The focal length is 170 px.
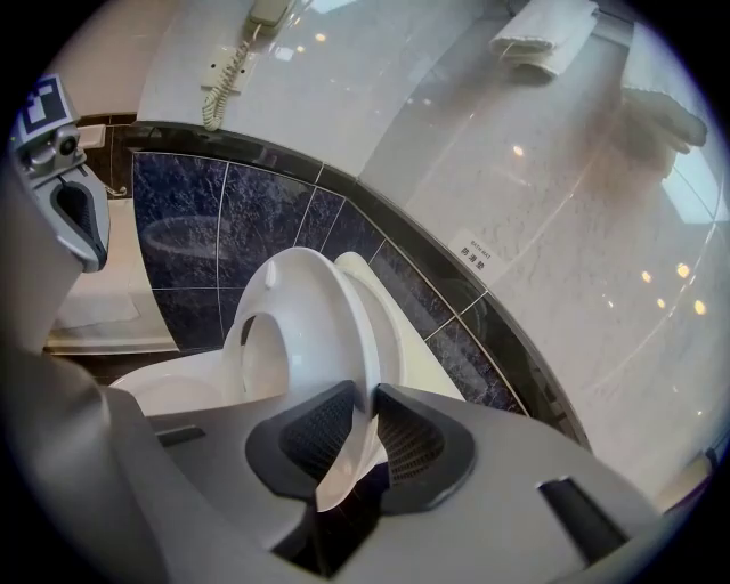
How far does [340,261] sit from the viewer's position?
38.8cm

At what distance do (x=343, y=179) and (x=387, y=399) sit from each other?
528 mm

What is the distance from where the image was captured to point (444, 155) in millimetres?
266

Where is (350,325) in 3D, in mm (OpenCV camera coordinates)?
(-10, 19, 115)

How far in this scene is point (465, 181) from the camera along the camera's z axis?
0.809 feet

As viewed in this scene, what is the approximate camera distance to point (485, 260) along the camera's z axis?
240mm

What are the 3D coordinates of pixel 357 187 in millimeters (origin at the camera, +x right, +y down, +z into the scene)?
(-24, -318, 451)

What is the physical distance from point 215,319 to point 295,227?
0.512 m

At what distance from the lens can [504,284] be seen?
22.1 cm

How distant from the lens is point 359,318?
11.6 cm

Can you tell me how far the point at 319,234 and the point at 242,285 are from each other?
33.2cm

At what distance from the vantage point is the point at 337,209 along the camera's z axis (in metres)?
0.510

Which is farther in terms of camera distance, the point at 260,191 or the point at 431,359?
the point at 260,191

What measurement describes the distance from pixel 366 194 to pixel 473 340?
42.7cm

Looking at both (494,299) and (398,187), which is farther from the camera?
(398,187)

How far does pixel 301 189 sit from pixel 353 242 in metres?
0.204

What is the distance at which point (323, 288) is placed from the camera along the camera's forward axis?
0.128m

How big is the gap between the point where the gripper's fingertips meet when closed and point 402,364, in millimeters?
52

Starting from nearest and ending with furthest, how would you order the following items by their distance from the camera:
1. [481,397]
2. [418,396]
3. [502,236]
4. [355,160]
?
[418,396] → [502,236] → [481,397] → [355,160]

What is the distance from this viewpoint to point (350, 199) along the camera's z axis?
47.7 centimetres

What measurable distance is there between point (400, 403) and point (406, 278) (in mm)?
297

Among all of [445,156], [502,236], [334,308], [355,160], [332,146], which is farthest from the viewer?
[355,160]

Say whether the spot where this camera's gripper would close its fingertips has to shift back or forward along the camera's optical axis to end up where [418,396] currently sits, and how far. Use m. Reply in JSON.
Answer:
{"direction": "back", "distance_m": 0.023}

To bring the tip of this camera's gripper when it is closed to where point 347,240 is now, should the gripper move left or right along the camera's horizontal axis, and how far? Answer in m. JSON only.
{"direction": "left", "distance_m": 0.048}

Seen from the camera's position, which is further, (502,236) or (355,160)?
(355,160)

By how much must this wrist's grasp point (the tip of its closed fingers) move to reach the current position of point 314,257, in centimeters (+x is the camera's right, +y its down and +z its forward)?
(-3.4, -8.5, 2.6)

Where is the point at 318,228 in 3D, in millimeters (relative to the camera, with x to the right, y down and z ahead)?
(-154, -225, 534)
